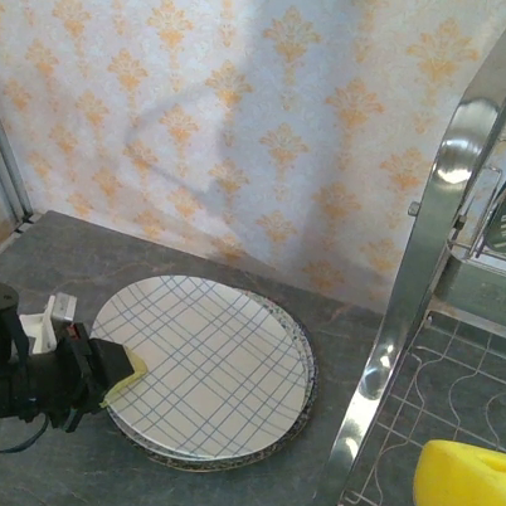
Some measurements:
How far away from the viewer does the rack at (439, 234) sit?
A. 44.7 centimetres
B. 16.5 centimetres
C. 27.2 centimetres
C.
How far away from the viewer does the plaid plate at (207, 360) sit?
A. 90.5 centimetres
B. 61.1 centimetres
B.
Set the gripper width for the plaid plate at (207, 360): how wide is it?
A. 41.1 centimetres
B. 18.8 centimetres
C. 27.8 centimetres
C.
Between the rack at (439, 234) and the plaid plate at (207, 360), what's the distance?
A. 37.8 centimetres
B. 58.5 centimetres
A.
